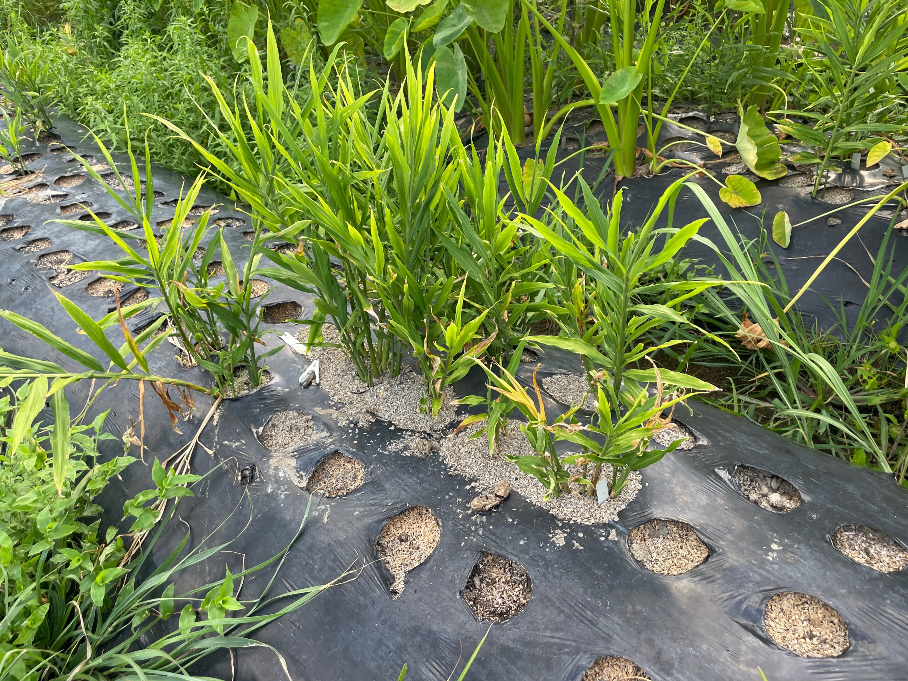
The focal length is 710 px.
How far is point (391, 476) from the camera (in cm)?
91.0
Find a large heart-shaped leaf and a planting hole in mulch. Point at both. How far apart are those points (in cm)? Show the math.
Large heart-shaped leaf: pixel (759, 146), depth ≈ 146.7 cm
Planting hole in mulch: pixel (407, 543), depth ≈ 85.6 cm
Gap in the image plane ≈ 94.4 cm
Depth gap = 146.7 - 85.6 = 61.1 cm
Total distance = √(gap in the image plane² + depth gap²) = √(94.4² + 61.1²) = 112.4 cm
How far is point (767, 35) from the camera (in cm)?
159.9
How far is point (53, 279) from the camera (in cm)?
139.2
